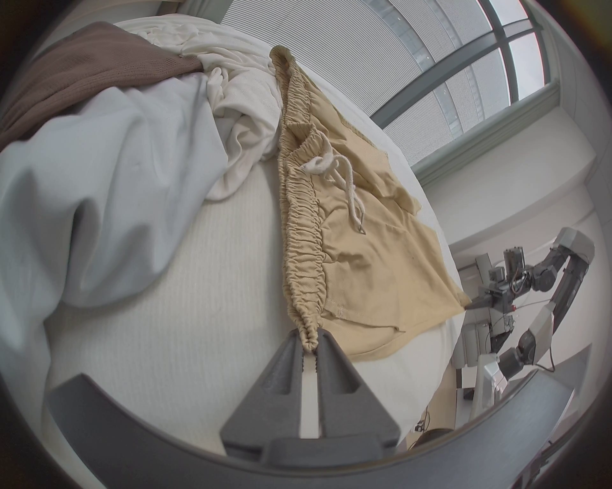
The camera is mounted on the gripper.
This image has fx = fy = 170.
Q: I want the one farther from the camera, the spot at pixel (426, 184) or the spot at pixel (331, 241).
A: the spot at pixel (426, 184)
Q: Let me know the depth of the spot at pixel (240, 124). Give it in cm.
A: 9.3 cm
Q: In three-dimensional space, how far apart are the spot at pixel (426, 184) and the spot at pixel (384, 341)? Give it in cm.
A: 207.3 cm
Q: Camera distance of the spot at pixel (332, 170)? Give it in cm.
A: 13.8 cm
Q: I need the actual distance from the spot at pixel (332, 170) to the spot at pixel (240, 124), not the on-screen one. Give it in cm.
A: 8.4 cm
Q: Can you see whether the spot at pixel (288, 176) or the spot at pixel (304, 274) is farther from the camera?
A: the spot at pixel (288, 176)
